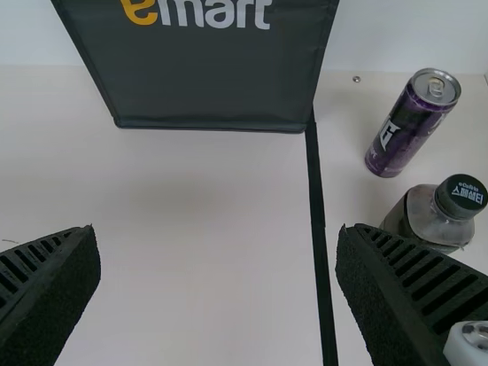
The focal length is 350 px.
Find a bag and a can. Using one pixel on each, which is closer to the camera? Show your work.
Bag: pixel (173, 64), depth ≈ 41.9 cm
Can: pixel (429, 97), depth ≈ 37.5 cm
Depths: 37.5 < 41.9
Closer to the camera: can
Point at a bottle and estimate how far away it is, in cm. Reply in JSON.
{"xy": [434, 214], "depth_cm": 32.6}
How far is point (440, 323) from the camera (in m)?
0.071
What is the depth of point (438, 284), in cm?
8.0
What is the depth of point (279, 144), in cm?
52.5
